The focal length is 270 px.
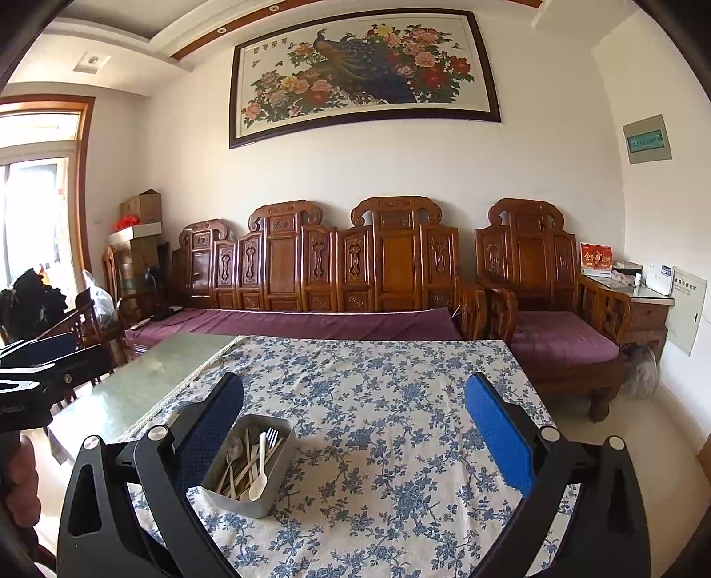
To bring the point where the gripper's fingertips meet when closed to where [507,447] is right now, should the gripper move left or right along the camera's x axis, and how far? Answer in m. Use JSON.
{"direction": "right", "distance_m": 0.052}

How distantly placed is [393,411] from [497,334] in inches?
27.61

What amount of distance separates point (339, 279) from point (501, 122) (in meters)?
1.431

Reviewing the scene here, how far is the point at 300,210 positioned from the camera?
1.612m

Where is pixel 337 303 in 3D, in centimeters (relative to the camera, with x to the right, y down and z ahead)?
(-9.7, 2.2, 161.0)

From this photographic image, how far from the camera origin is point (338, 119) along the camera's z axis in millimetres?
1427

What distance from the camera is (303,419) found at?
0.567 metres

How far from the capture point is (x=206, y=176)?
171.0cm

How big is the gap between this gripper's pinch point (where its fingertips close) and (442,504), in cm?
37.6

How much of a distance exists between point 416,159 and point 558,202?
3.108 ft

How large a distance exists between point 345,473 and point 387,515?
0.384 ft

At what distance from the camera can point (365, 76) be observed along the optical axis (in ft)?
4.253

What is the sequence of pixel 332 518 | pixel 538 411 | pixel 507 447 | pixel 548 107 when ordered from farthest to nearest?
pixel 548 107 > pixel 538 411 > pixel 332 518 > pixel 507 447

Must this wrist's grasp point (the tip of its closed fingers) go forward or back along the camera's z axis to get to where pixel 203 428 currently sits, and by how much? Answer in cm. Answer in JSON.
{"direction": "back", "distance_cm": 5.1}

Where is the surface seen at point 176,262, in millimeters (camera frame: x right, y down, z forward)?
(-1442, -309, 1877)

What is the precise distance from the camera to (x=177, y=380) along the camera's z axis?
0.701m

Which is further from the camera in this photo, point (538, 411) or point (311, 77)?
point (311, 77)

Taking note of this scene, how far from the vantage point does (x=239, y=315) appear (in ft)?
5.286

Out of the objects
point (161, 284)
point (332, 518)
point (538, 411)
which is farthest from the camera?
point (161, 284)

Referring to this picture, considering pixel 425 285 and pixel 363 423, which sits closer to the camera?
pixel 363 423

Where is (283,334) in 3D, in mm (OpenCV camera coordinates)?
(-347, 168, 1316)

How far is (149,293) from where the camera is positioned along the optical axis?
1.631 meters

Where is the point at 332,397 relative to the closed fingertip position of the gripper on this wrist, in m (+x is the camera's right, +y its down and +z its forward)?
(-0.054, 0.202, 0.514)

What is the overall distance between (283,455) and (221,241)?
1728 mm

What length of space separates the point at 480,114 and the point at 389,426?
5.577ft

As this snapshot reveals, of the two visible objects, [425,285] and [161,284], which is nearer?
[425,285]

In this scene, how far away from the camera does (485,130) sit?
1276 millimetres
